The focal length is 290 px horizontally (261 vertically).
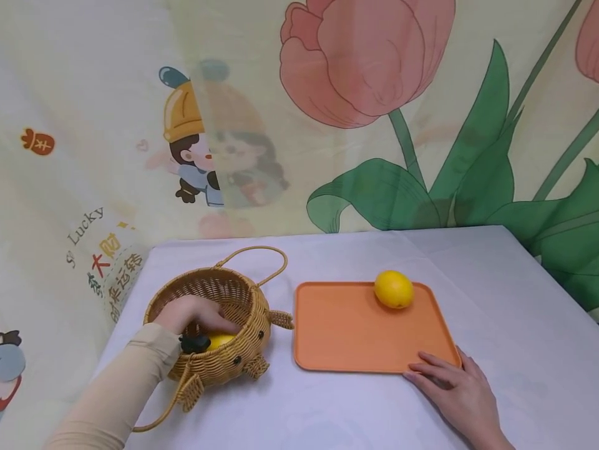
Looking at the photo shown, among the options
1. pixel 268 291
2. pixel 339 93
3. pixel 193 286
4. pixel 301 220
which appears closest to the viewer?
pixel 339 93

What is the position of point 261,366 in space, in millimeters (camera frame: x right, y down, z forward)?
(-66, 270, 499)

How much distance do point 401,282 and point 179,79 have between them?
2.032 feet

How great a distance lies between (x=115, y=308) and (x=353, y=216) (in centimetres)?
69.0

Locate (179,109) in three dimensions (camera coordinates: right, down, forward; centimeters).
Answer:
(-23.8, -25.3, 56.6)

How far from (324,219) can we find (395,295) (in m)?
0.280

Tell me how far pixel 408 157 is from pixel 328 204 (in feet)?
0.713

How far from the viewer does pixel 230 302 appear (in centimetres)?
66.2

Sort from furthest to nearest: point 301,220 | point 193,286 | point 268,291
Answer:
point 301,220
point 268,291
point 193,286

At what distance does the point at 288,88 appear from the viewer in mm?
532

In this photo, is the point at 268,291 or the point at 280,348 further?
the point at 268,291

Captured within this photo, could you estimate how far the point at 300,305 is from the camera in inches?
25.90

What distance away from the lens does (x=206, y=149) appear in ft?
2.036

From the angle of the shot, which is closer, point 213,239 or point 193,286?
point 193,286

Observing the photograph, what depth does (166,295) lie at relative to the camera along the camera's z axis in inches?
22.67

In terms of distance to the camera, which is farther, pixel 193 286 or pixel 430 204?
pixel 430 204

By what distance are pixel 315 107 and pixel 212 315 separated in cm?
46.5

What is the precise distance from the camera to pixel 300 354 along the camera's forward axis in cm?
57.4

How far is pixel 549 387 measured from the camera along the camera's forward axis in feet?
1.812

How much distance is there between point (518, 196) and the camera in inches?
30.60

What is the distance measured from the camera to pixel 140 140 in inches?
23.54

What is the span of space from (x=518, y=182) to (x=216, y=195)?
736 millimetres

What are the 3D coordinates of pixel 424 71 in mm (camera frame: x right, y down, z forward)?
(223, -305, 549)
